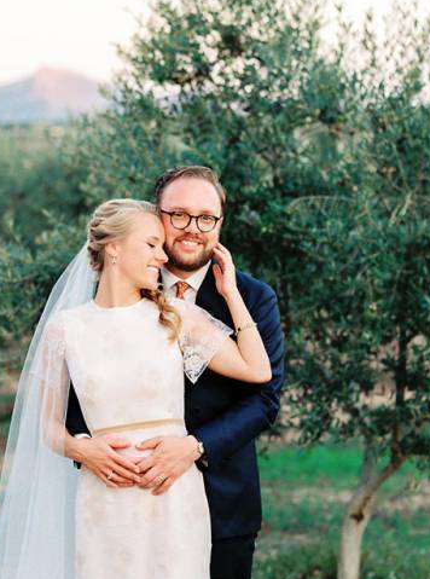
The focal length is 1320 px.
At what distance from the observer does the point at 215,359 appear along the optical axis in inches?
210

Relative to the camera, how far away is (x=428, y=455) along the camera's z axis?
952cm

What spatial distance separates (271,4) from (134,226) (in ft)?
16.6

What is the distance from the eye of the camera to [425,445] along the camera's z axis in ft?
31.0

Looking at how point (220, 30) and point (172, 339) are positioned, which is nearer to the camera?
point (172, 339)

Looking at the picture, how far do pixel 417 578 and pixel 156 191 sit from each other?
5.87 meters

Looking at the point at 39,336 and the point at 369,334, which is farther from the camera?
the point at 369,334

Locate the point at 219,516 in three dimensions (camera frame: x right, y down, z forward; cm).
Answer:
(2, 95, 550)

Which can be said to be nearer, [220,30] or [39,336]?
[39,336]

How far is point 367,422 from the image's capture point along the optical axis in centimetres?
934

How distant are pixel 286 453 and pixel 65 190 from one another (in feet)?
23.2

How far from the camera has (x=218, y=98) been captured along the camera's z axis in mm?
9915

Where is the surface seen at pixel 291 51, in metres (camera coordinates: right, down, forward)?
(0.54, -1.69, 9.59)

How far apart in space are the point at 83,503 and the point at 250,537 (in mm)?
751

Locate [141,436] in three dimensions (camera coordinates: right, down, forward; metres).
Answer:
(-0.29, 0.59, 5.29)

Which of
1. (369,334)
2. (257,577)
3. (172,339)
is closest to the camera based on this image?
(172,339)

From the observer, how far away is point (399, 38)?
9397 mm

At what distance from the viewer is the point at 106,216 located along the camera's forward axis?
5.17 metres

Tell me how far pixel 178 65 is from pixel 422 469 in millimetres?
3491

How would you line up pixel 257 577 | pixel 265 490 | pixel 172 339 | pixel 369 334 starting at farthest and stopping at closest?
pixel 265 490 > pixel 257 577 > pixel 369 334 > pixel 172 339

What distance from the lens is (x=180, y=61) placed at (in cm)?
1000

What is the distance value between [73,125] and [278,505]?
6.60m

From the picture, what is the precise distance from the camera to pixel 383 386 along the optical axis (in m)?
9.69
